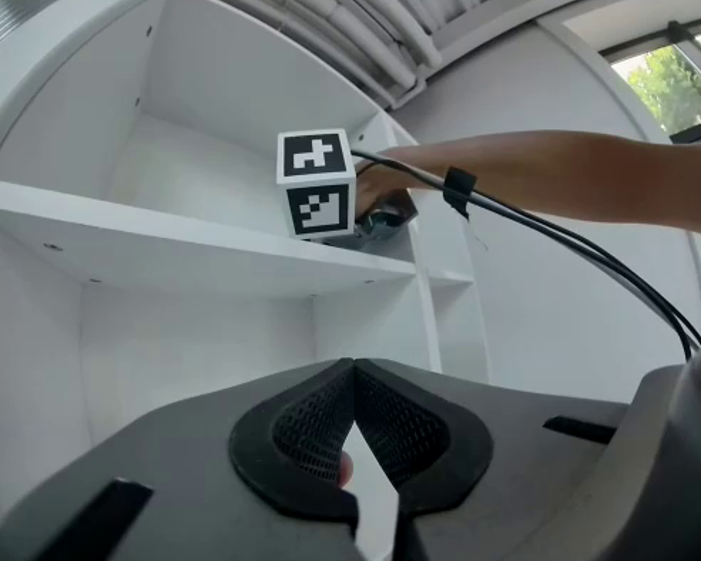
From the camera, how far is the point at (284, 228)? I need it in millimeters. Roughly is fine. Tell me briefly.
Answer:
The point at (284, 228) sits about 420 mm away.
The point at (361, 210) is how far from the camera? I need it in millimeters. Roughly is fine. Tell me briefly.
Answer:
About 236 mm.
Could you estimate how far the point at (193, 232) is from the camera? I need it in millimeters. Roughly is fine. Tell me briefly.
Answer:
I'd say 104 mm.
How much further from the camera does the point at (358, 74) appear to be than the point at (178, 94)? I need it in millimeters. Roughly is fine. Tell me briefly.
Answer:
It's 478 mm farther away.
